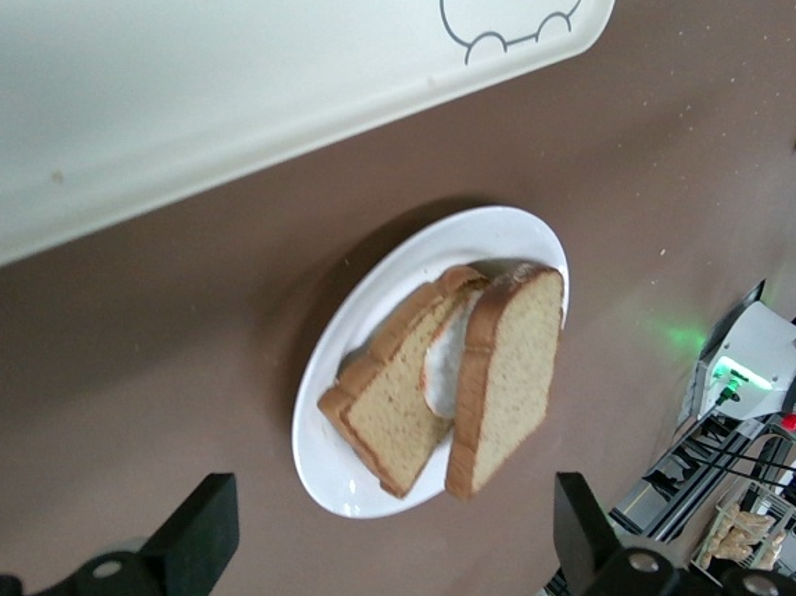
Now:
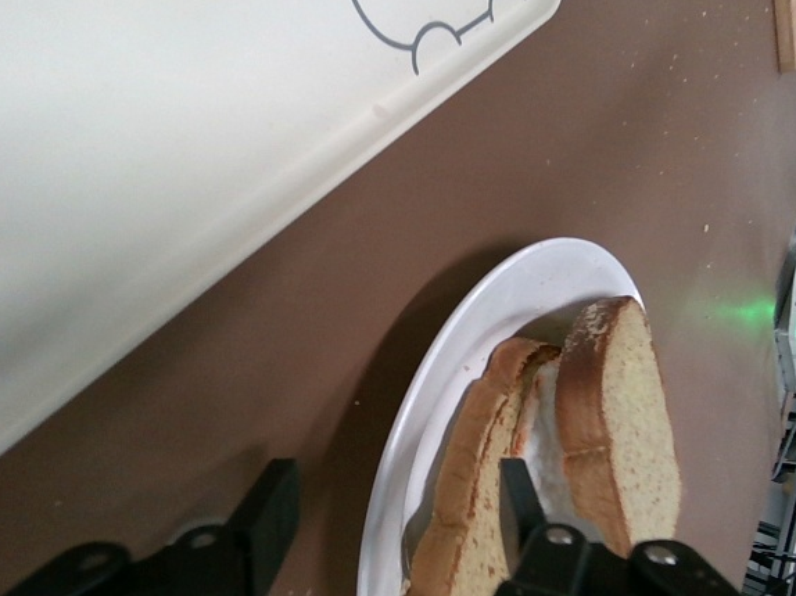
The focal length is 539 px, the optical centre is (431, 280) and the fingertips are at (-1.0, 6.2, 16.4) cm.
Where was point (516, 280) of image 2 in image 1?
[477, 226]
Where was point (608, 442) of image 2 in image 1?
[492, 348]
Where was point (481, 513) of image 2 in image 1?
[398, 362]
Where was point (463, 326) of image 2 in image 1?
[429, 241]
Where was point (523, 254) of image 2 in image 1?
[487, 210]
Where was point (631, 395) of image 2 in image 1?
[526, 331]
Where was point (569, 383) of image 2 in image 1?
[484, 303]
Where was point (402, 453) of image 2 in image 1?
[360, 304]
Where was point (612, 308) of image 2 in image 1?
[536, 270]
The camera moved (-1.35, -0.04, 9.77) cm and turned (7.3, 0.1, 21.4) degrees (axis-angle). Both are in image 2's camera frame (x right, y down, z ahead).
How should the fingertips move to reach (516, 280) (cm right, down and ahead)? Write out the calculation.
Match in image 1: (477, 226)
Lens distortion: small
Corrected for the turn = (477, 226) rotated by (-7.3, -0.1, -21.4) degrees = (466, 280)
Disparity in x = 466 - 516 = -50 px
Pixels from centre = 466 - 431 = 35 px
Depth = (focal length · move right - pixels from centre · move ahead) / disparity = (539 · (-1.35) - 35 · 9.77) / (-50) = (-727.65 - 341.95) / (-50) = -1069.6 / (-50) = 21.4 cm
Right of the camera = (x - centre x) · depth / focal length = (516 - 431) · 21.4 / 539 = 3.4 cm
Down from the camera = (y - centre y) · depth / focal length = (280 - 280) · 21.4 / 539 = 0.0 cm
Offset = (right, down, depth) - fingertips = (3.4, 0.0, 21.4) - (-1.0, 6.2, 16.4) = (4.4, -6.2, 5.0) cm
If I closed now, would that point be between the fingertips? no
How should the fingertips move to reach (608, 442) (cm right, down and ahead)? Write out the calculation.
Match in image 1: (492, 348)
Lens distortion: small
Corrected for the turn = (492, 348) rotated by (-7.3, -0.1, -21.4) degrees = (526, 390)
Disparity in x = 526 - 608 = -82 px
Pixels from centre = 526 - 431 = 95 px
Depth = (focal length · move right - pixels from centre · move ahead) / disparity = (539 · (-1.35) - 95 · 9.77) / (-82) = (-727.65 - 928.15) / (-82) = -1655.8 / (-82) = 20.2 cm
Right of the camera = (x - centre x) · depth / focal length = (608 - 431) · 20.2 / 539 = 6.6 cm
Down from the camera = (y - centre y) · depth / focal length = (442 - 280) · 20.2 / 539 = 6.1 cm
Offset = (right, down, depth) - fingertips = (6.6, 6.1, 20.2) - (-1.0, 6.2, 16.4) = (7.6, -0.1, 3.8) cm
If I closed now, would that point be between the fingertips? no
